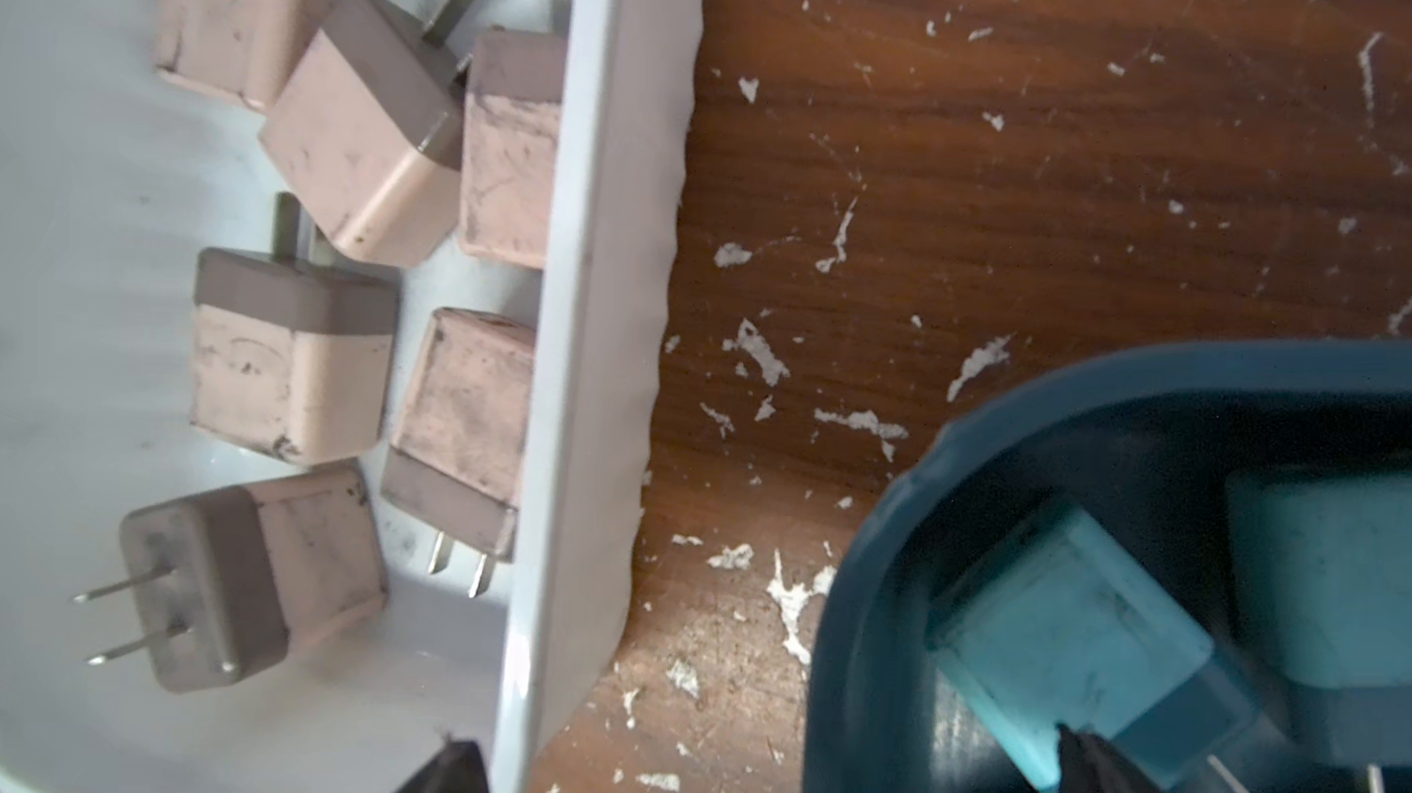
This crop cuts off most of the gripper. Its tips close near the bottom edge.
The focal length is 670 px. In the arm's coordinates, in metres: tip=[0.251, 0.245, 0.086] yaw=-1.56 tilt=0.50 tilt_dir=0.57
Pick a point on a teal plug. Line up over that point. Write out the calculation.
Teal plug: at (1060, 635)
Spot straight below the gripper: (776, 770)
Error right in the picture ≈ 0.044 m
Error up in the picture ≈ 0.011 m
Picture right, in the arm's axes = (cos(yaw), sin(yaw)) = (cos(-1.56), sin(-1.56)) = (0.011, -1.000)
Picture up, in the arm's axes = (-sin(yaw), cos(yaw)) = (1.000, 0.011)
Move = error right * picture right + error up * picture up = 0.044 * (0.011, -1.000) + 0.011 * (1.000, 0.011) = (0.011, -0.044) m
Target = tip + move = (0.251, 0.245) + (0.011, -0.044) = (0.262, 0.201) m
Distance to move = sqrt(0.011^2 + (-0.044)^2) = 0.045 m
Already lined up (within 0.02 m)? 0.045 >= 0.02, so no
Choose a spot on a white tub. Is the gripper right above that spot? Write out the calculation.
White tub: at (57, 178)
Spot straight below the gripper: (776, 770)
Error right in the picture ≈ -0.185 m
Error up in the picture ≈ 0.097 m
Picture right, in the arm's axes = (cos(yaw), sin(yaw)) = (cos(-1.56), sin(-1.56)) = (0.011, -1.000)
Picture up, in the arm's axes = (-sin(yaw), cos(yaw)) = (1.000, 0.011)
Move = error right * picture right + error up * picture up = -0.185 * (0.011, -1.000) + 0.097 * (1.000, 0.011) = (0.095, 0.186) m
Target = tip + move = (0.251, 0.245) + (0.095, 0.186) = (0.346, 0.431) m
Distance to move = sqrt(0.095^2 + 0.186^2) = 0.209 m
Lined up (within 0.02 m)? 0.209 >= 0.02, so no
